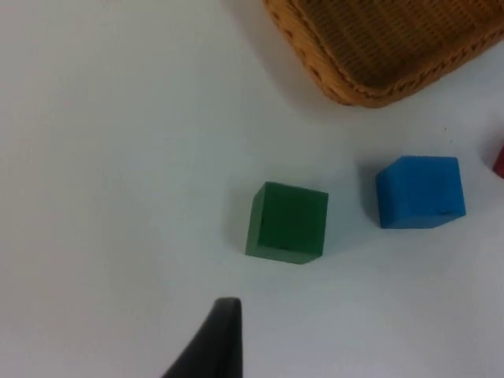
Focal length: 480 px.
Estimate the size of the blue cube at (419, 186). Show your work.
Actual size: about 6.3 cm
Edge pixels: (419, 156), (421, 228)
Size in pixels = sqrt((421 - 419)^2 + (228 - 156)^2) = 72 px
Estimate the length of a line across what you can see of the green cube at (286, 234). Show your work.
Actual size: about 6.0 cm
Edge pixels: (282, 260), (294, 187)
Size in pixels = sqrt((294 - 282)^2 + (260 - 187)^2) = 74 px
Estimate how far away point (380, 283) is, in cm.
40.5
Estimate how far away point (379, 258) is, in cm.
41.1
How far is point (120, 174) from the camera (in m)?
0.39
